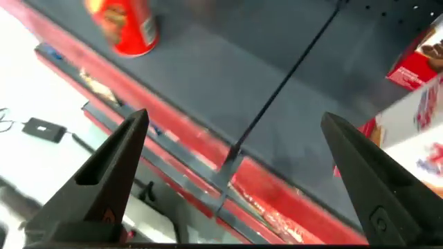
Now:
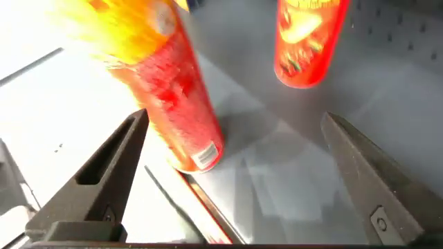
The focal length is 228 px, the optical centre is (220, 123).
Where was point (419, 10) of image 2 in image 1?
out of view
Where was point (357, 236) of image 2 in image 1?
[241, 78]
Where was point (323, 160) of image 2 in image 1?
[217, 37]
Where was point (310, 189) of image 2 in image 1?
[208, 57]
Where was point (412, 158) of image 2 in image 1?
[276, 29]
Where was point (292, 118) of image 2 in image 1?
[192, 12]
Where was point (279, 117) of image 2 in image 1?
[181, 12]
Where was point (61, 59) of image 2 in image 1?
out of view
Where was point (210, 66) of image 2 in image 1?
out of view
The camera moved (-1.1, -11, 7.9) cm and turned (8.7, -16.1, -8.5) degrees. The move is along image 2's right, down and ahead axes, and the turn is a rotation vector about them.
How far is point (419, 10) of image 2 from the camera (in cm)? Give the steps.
Match in image 1: out of view, so can't triangulate
Depth by eye ≈ 26.5 cm
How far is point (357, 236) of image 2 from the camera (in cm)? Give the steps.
Match in image 1: (241, 78)
Lens distortion: small
Corrected for the turn = (241, 78) rotated by (-8.7, 16.1, 8.5) degrees = (312, 120)
Parallax in y = 120 − 236 = -116 px
Pixels from centre = 120 − 123 = -3 px
Depth = (focal length × move down − pixels from centre × move ahead) ÷ parallax = (228 × (-11) − (-3) × 7.9) ÷ (-116) = (-2508 − (-23.7)) ÷ (-116) = -2484.3 ÷ (-116) = 21.4 cm
